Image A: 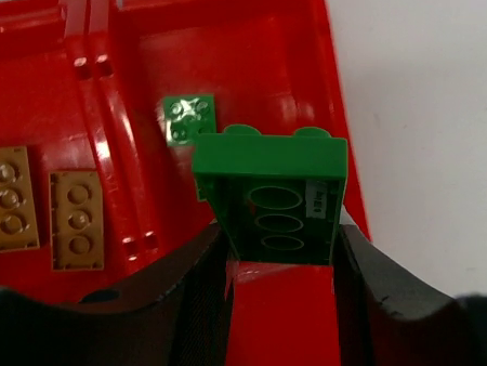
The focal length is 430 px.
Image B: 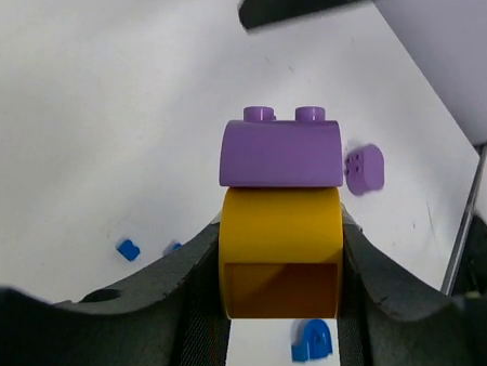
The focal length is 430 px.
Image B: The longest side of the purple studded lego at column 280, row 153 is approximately 3.1 centimetres.
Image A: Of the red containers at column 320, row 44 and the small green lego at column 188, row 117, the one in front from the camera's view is the red containers.
